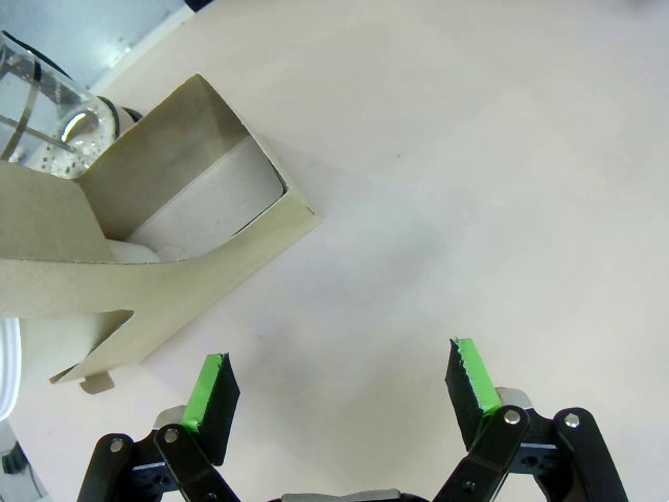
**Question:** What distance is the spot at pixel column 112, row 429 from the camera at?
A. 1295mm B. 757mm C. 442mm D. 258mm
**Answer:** D

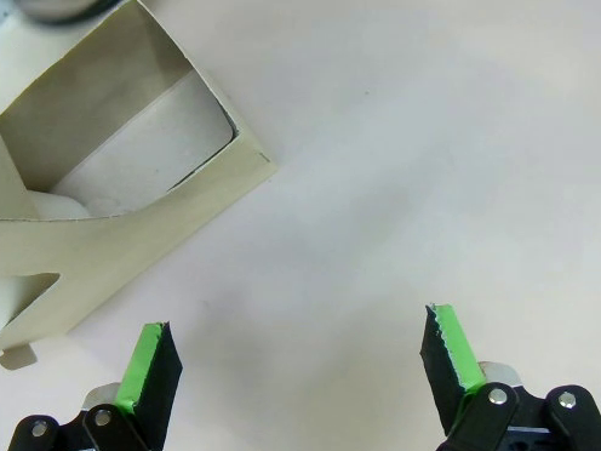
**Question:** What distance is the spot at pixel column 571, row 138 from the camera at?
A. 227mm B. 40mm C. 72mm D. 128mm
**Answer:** A

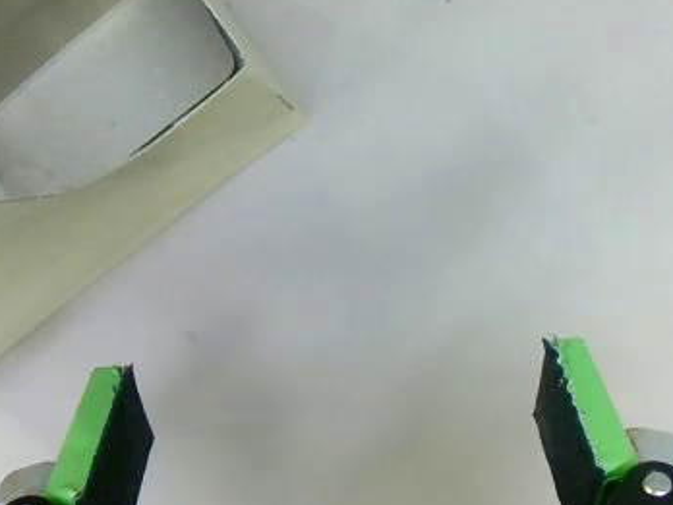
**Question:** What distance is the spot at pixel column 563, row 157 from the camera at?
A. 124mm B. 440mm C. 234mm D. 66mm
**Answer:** C

